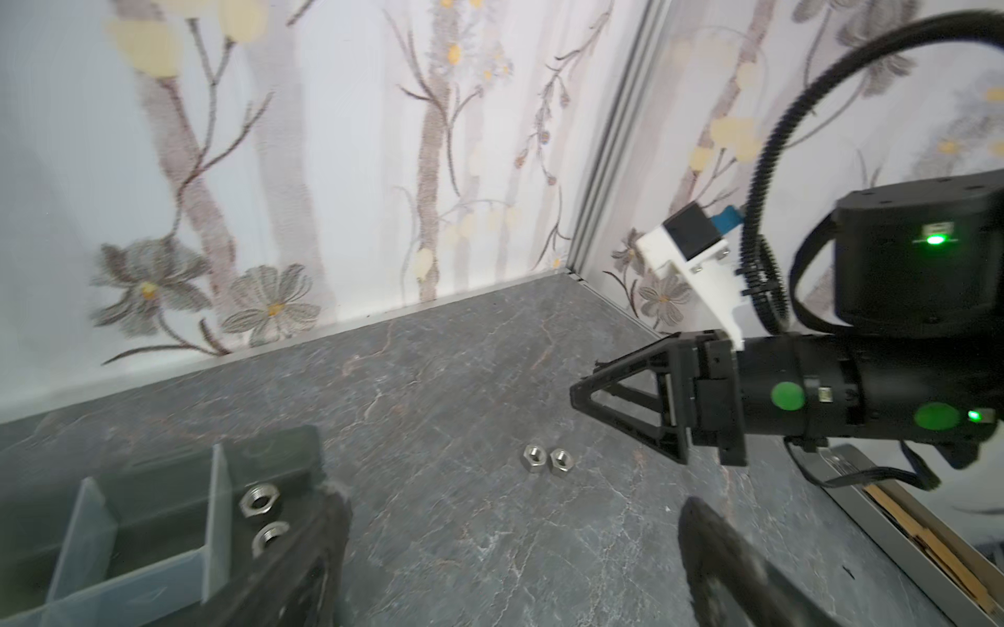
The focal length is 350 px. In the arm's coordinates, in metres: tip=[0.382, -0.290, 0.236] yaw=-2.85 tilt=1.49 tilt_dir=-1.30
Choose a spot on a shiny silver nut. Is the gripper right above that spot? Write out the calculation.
Shiny silver nut: pixel (535, 455)
Going straight down, the gripper lands: below the image
Error right in the image ~ 0.076 m
Error up in the image ~ 0.182 m
Image right, in the arm's axes = (cos(yaw), sin(yaw)) = (cos(-2.85), sin(-2.85)) = (-0.958, -0.287)
Image up, in the arm's axes = (-sin(yaw), cos(yaw)) = (0.287, -0.958)
Move = error right * image right + error up * image up = 0.076 * (-0.958, -0.287) + 0.182 * (0.287, -0.958) = (-0.021, -0.196) m
Goal = tip + move = (0.382, -0.290) + (-0.021, -0.196) = (0.361, -0.486) m
Length of the move = sqrt((-0.021)**2 + (-0.196)**2) = 0.197 m
Lined up (within 0.02 m)? 0.197 >= 0.02, so no
